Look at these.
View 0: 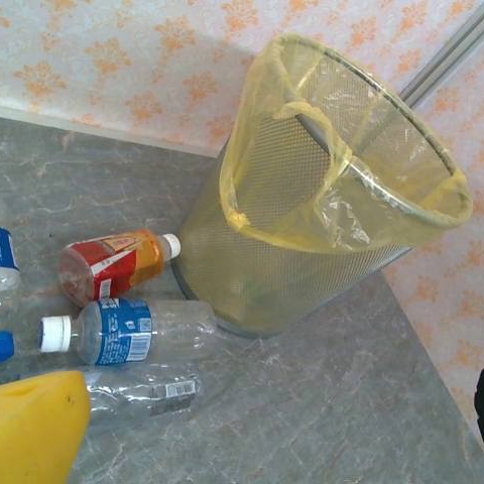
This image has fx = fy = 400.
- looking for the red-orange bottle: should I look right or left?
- left
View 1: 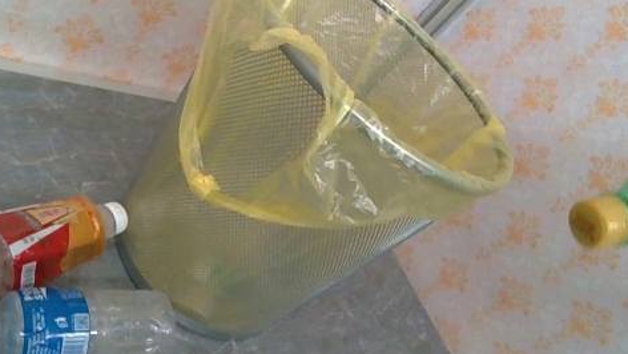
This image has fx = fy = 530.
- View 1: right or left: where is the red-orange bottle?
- left
